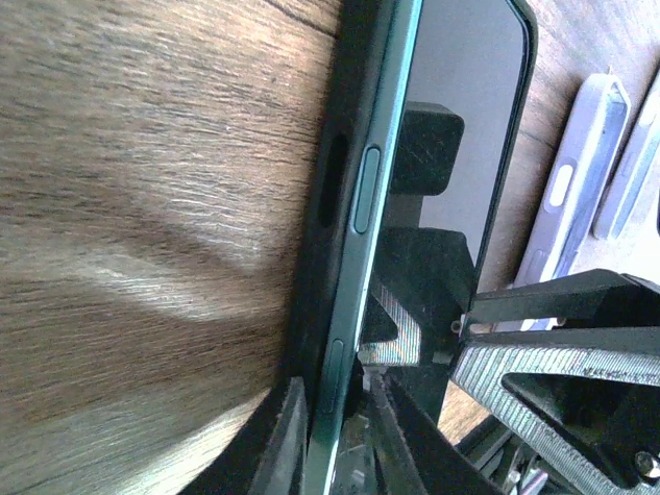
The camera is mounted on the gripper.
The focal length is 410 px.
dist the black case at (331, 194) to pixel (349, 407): 0.05 meters.
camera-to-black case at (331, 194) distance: 0.09 meters.
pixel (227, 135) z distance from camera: 0.07 meters.
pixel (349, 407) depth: 0.09 meters.
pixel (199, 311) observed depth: 0.08 meters.
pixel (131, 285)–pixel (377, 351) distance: 0.06 meters.
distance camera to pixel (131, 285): 0.07 meters.
